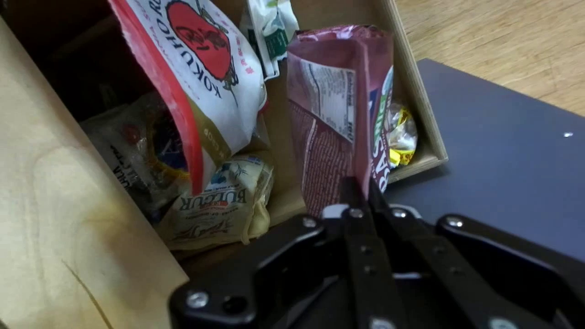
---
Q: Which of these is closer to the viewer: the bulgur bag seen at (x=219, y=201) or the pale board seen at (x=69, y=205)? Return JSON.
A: {"result": "pale board"}
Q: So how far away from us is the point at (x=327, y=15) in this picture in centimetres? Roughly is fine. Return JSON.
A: {"result_cm": 43}
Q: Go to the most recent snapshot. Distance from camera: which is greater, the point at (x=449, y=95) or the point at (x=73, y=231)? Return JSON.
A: {"result": "point at (x=449, y=95)"}
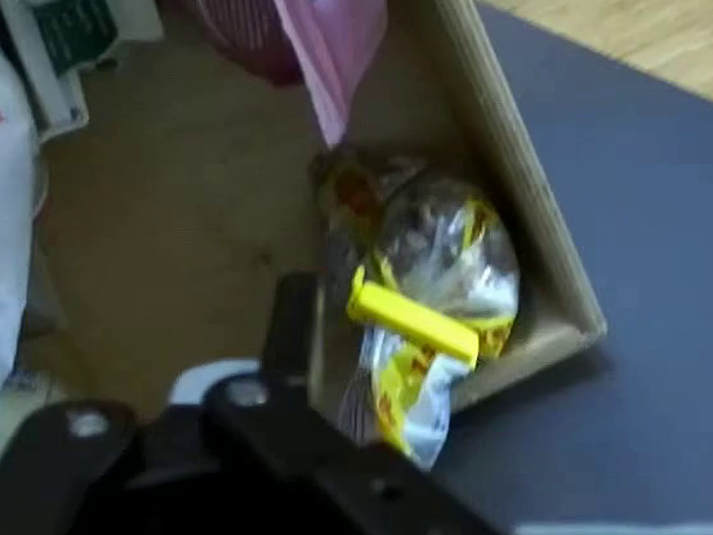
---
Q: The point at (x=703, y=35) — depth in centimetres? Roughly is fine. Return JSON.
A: {"result_cm": 137}
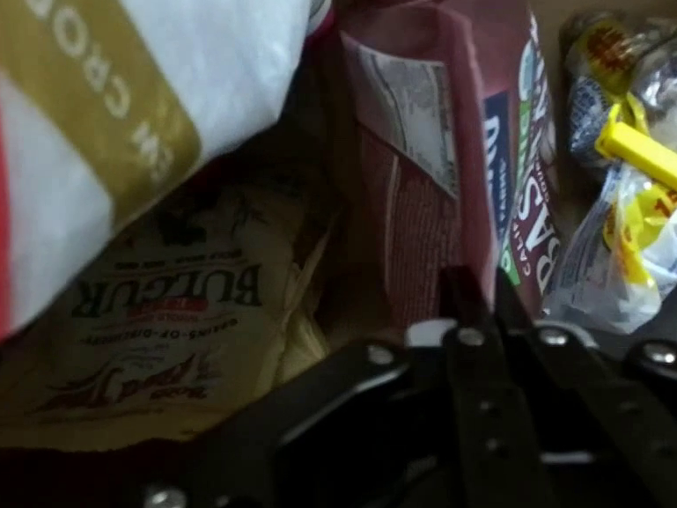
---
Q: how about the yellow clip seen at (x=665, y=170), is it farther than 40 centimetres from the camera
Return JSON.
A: {"result": false}
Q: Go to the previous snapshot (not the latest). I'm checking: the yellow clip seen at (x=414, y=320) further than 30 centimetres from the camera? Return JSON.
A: {"result": true}
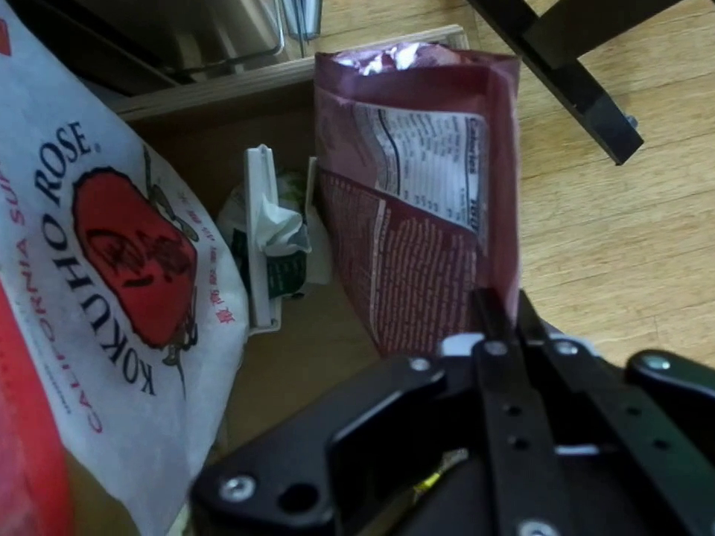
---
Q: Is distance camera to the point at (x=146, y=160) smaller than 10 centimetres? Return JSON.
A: {"result": false}
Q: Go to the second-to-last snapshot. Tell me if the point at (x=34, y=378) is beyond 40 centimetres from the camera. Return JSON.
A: {"result": false}
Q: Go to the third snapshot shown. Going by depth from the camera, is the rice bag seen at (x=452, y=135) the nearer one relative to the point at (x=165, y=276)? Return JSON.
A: {"result": true}
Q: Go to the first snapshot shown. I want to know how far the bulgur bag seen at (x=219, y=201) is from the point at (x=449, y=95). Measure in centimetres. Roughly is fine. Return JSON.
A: {"result_cm": 52}
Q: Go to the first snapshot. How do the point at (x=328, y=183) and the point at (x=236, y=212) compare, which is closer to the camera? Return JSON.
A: {"result": "point at (x=328, y=183)"}
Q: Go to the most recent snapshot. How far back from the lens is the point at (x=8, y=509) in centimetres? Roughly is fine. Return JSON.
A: {"result_cm": 11}
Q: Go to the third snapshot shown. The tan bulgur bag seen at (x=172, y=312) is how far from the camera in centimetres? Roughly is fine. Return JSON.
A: {"result_cm": 28}
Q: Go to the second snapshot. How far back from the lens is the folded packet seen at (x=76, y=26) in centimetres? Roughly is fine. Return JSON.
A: {"result_cm": 30}
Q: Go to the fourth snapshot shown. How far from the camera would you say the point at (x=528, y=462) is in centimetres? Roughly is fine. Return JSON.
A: {"result_cm": 8}
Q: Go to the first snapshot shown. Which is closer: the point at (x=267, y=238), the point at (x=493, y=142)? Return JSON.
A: {"result": "point at (x=267, y=238)"}
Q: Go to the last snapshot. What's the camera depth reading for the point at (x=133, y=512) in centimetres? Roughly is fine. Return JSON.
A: {"result_cm": 17}
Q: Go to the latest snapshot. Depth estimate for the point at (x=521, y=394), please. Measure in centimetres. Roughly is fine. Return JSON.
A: {"result_cm": 10}
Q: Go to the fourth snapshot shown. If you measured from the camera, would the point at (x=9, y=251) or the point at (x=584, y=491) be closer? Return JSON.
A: {"result": "point at (x=584, y=491)"}
